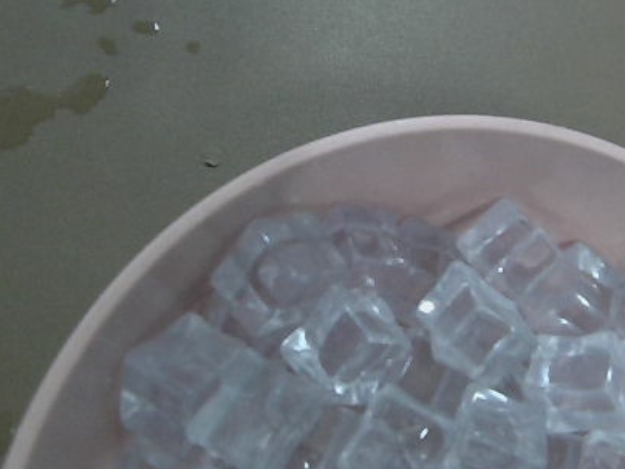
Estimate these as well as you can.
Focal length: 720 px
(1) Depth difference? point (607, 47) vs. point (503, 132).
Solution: 12.1 cm
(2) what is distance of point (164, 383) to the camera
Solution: 17.1 cm
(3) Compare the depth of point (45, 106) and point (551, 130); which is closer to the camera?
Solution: point (551, 130)
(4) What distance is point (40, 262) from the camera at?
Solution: 24.1 cm
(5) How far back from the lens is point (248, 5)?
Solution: 26.5 cm
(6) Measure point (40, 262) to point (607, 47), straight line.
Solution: 22.8 cm
